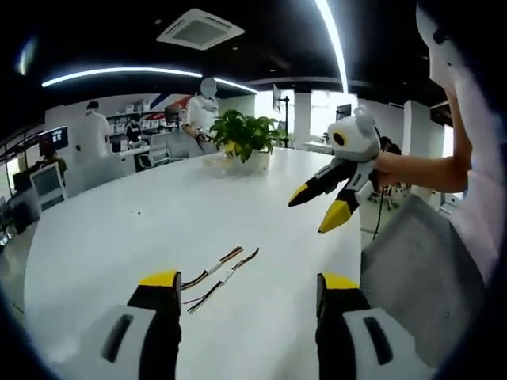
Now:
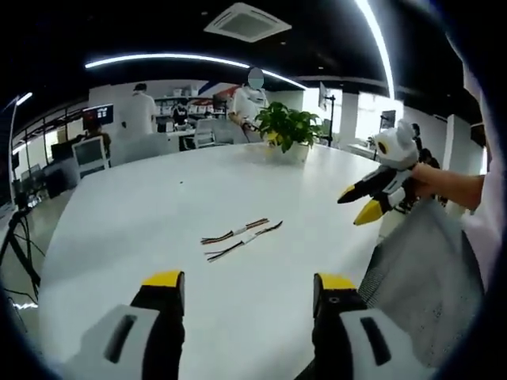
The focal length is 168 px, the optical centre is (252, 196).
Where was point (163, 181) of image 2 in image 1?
[120, 213]
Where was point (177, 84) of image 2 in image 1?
[129, 99]
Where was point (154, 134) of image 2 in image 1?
[108, 156]
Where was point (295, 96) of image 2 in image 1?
[246, 100]
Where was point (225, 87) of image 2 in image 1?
[177, 98]
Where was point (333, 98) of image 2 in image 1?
[286, 99]
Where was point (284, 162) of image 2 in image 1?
[245, 173]
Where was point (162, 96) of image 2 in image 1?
[115, 113]
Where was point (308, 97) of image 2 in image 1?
[260, 101]
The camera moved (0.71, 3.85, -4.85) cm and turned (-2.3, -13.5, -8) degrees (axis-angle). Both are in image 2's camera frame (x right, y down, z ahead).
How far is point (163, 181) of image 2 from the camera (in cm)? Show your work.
In image 1: (120, 213)
Lens distortion: too large to triangulate
Depth ≈ 57.4 cm
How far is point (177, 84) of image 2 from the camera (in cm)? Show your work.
In image 1: (129, 99)
Lens distortion: too large to triangulate
Depth ≈ 442.7 cm
